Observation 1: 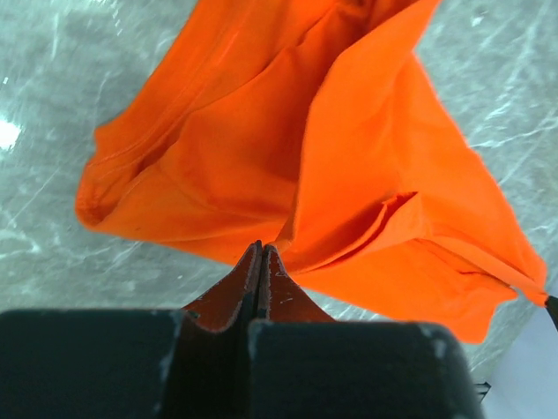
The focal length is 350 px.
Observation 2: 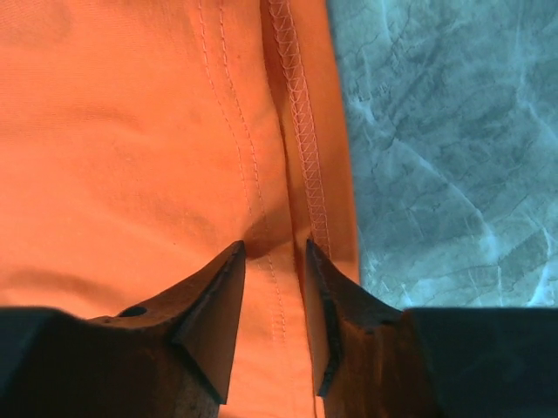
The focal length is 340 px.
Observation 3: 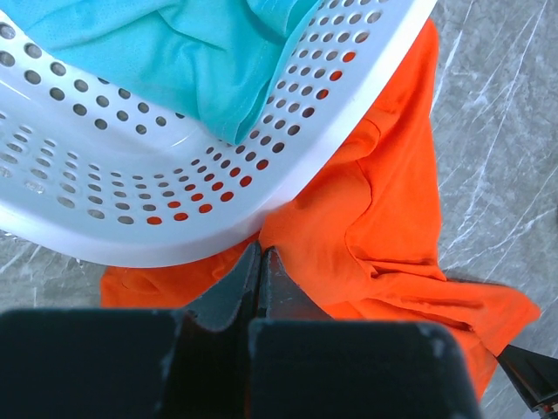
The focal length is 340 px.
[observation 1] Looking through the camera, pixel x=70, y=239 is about twenty-one centimetres away.
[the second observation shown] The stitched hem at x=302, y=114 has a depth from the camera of twelve centimetres.
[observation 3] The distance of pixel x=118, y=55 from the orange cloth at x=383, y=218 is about twenty-three centimetres.
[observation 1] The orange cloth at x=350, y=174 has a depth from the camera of twenty-seven centimetres.
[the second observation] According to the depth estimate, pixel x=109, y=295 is nineteen centimetres from the camera.
